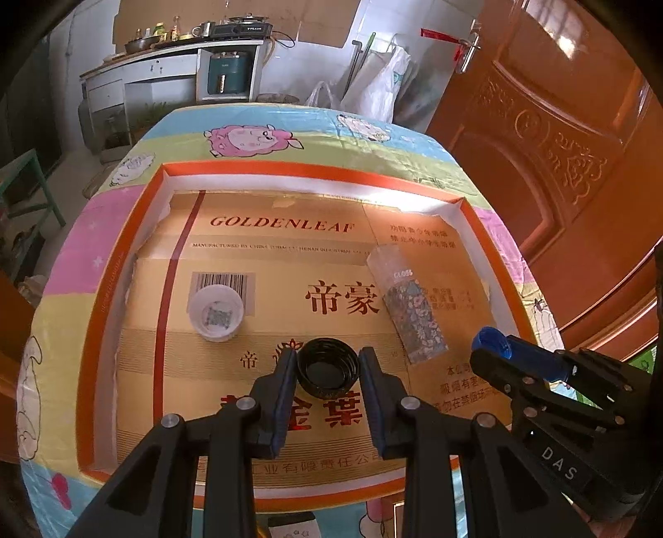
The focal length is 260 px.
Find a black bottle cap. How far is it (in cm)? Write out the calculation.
Location: (327, 365)
Edges: (327, 337), (327, 399)
Apparent span = 399 - 337 = 62 px
Actual span ≈ 3.1 cm
Distance from the camera = focal length * actual span / apparent span = 260 * 3.1 / 62 = 13.0 cm
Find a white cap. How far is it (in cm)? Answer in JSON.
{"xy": [215, 307], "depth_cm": 12.8}
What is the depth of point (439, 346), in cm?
14.2
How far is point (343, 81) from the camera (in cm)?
137.3
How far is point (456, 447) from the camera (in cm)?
6.3
